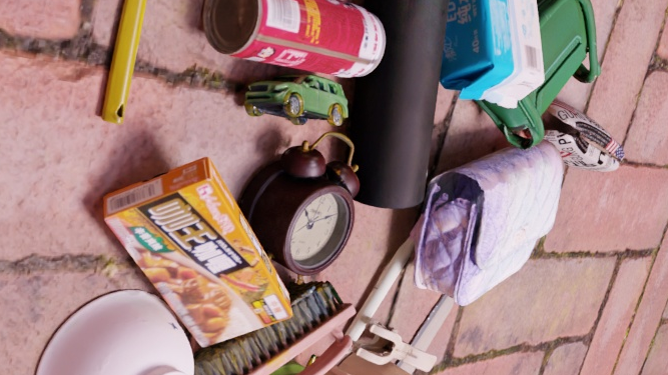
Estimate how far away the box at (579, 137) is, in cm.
101.3
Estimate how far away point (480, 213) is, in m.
0.859
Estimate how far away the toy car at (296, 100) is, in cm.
66.8
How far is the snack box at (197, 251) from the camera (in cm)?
64.2
